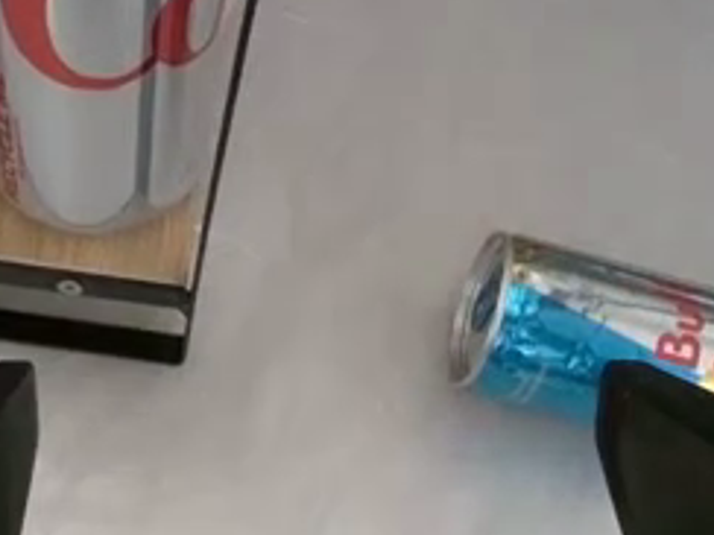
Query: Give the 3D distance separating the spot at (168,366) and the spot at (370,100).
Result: Roughly 14.4 centimetres.
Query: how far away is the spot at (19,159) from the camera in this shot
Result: Roughly 23.7 centimetres.
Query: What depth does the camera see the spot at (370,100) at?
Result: Roughly 38.5 centimetres.
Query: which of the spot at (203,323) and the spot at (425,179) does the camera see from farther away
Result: The spot at (425,179).
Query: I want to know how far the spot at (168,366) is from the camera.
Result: Roughly 30.3 centimetres.
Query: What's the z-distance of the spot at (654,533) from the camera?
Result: Roughly 10.0 centimetres.
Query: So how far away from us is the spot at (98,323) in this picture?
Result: Roughly 29.0 centimetres.
